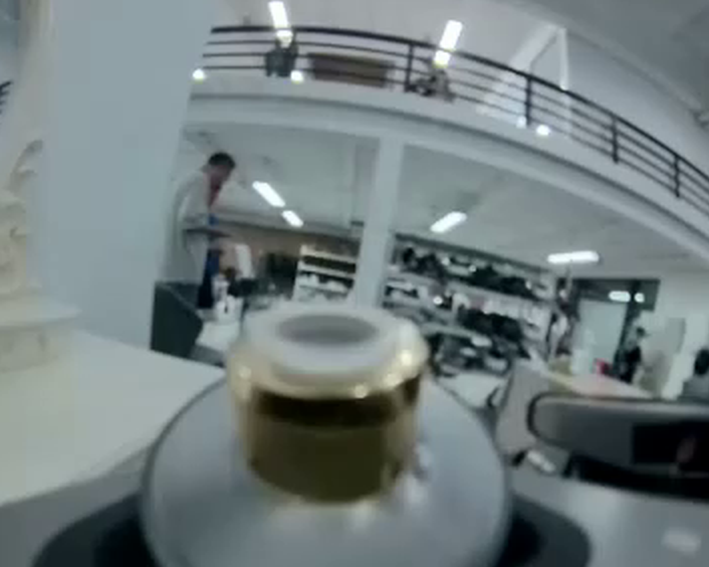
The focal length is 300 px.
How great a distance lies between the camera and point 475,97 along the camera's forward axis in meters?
2.821

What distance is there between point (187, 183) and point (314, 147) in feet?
5.580

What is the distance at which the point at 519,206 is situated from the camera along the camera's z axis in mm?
3410

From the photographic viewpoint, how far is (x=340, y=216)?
18.539 feet

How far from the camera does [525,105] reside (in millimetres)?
2776

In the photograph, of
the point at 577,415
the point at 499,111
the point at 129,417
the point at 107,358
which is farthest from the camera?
the point at 499,111

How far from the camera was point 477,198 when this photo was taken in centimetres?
352.8

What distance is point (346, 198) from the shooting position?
15.070 ft

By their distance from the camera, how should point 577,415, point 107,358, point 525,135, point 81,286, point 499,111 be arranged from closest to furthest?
1. point 577,415
2. point 107,358
3. point 81,286
4. point 525,135
5. point 499,111

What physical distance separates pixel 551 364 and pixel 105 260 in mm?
2128

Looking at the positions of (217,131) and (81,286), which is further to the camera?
(217,131)

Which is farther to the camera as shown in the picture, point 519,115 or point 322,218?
point 322,218

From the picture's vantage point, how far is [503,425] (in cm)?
156.3

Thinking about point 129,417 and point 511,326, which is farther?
point 511,326

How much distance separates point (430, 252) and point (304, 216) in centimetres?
352.2

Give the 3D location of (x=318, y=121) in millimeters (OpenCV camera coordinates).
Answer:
(-306, -1499, 2637)

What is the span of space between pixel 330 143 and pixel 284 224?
315.1 centimetres

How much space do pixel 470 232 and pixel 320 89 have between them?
3311 mm

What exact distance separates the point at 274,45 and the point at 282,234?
3546 millimetres

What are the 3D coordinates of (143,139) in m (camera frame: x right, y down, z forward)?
(-0.623, -0.452, 0.752)

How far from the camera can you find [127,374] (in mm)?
454

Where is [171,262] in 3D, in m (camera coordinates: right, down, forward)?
(-1.119, -0.147, 1.671)

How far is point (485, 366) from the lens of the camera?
111.44 inches
